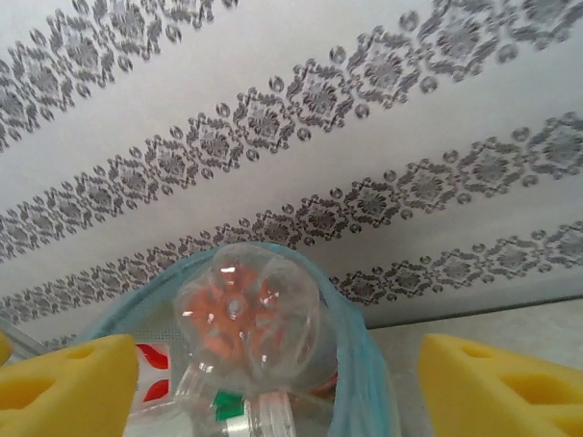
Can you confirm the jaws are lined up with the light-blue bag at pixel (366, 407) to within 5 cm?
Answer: no
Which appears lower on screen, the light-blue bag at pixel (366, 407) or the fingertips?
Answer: the light-blue bag at pixel (366, 407)
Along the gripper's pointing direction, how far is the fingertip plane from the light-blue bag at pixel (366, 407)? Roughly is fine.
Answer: 6 cm
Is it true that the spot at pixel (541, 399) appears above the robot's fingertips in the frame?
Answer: no
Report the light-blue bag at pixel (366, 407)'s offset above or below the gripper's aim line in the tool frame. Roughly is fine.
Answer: down: 11 cm
